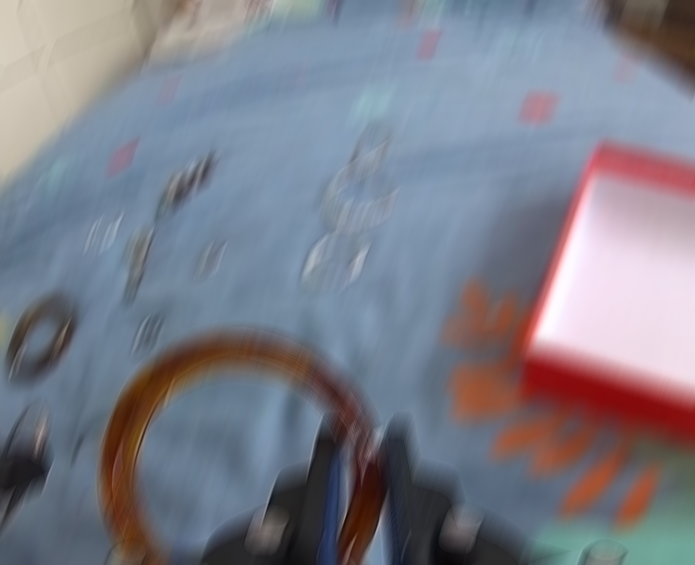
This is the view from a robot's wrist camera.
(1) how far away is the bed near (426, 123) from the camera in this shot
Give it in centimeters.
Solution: Around 47.3 centimeters.
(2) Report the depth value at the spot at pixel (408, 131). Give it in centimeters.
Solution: Around 46.3 centimeters.
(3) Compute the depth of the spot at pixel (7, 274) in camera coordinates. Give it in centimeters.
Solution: Around 42.6 centimeters.
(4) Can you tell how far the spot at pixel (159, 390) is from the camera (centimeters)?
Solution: Around 12.2 centimeters.
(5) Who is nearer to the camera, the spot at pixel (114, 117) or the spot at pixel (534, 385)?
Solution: The spot at pixel (534, 385).
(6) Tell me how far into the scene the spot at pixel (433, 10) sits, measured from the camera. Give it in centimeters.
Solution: Around 105.9 centimeters.
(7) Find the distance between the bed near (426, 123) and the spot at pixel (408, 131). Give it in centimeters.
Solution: Around 2.7 centimeters.
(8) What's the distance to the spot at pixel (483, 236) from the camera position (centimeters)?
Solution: Around 30.7 centimeters.
